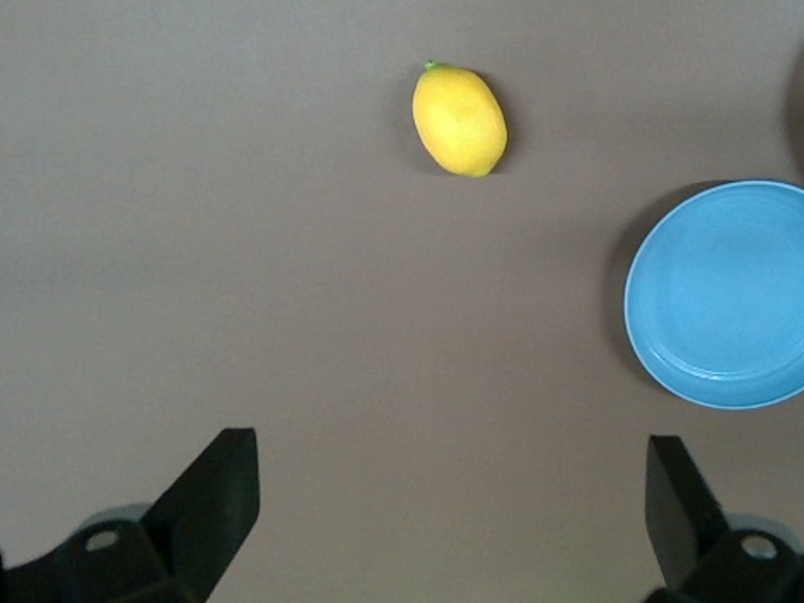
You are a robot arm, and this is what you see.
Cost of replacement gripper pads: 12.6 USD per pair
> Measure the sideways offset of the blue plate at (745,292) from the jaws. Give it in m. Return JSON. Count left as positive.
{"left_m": -0.220}
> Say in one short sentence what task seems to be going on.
The gripper may be about to pick up the lemon, perhaps to put it on the plate.
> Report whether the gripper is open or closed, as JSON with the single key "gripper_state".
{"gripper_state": "open"}
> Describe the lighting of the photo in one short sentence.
The lighting is soft and fairly even, with gentle shadows around the objects.
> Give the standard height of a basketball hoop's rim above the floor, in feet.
10 feet
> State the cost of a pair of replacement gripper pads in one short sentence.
A pair of replacement gripper pads costs 12.6 USD.
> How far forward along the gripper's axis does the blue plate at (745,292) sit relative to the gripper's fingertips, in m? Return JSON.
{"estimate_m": 0.390}
